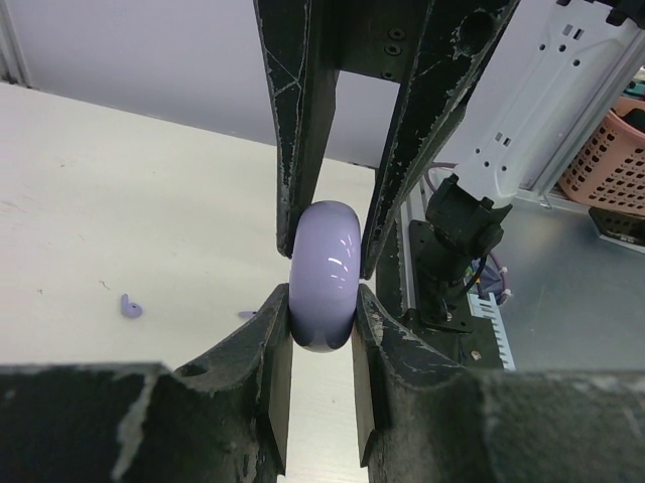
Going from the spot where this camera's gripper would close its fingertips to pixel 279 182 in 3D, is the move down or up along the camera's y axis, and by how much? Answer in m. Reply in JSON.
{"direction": "up", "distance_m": 0.037}

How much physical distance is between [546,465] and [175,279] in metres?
0.463

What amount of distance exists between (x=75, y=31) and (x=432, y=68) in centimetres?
79.5

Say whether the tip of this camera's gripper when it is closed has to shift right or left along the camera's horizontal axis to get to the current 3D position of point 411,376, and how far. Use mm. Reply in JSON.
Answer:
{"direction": "right", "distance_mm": 17}

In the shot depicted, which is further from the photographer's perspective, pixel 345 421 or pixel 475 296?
pixel 475 296

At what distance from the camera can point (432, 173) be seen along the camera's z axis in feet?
2.398

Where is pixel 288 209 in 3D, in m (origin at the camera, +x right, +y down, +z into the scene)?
(-0.013, -0.010, 0.124)

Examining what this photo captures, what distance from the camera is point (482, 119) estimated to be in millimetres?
716

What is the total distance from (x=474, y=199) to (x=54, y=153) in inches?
22.63

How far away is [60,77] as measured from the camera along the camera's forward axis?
2.363 feet

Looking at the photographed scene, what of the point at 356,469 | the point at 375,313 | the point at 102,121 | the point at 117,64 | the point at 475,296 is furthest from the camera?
the point at 117,64

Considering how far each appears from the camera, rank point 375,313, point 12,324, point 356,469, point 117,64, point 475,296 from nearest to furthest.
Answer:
point 375,313, point 356,469, point 12,324, point 475,296, point 117,64

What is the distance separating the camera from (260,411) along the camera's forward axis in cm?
7.0

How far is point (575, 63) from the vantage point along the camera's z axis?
0.346m

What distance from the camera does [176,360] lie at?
0.381 m

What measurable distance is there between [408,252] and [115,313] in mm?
376

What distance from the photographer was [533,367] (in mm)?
467

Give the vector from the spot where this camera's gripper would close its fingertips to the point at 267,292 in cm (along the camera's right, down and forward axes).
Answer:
(-7.0, 4.2, 31.6)

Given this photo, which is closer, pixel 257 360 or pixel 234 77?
pixel 257 360

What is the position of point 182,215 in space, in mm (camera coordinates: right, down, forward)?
(-196, -33, 527)

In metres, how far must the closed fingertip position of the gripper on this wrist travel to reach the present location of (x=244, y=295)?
0.323

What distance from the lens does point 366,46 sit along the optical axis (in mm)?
138

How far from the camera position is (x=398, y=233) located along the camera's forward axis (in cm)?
60.8

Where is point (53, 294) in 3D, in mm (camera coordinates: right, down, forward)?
(-284, 56, 403)

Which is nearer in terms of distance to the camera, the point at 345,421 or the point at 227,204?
the point at 345,421

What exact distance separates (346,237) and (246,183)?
51.7cm

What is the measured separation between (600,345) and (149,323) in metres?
0.561
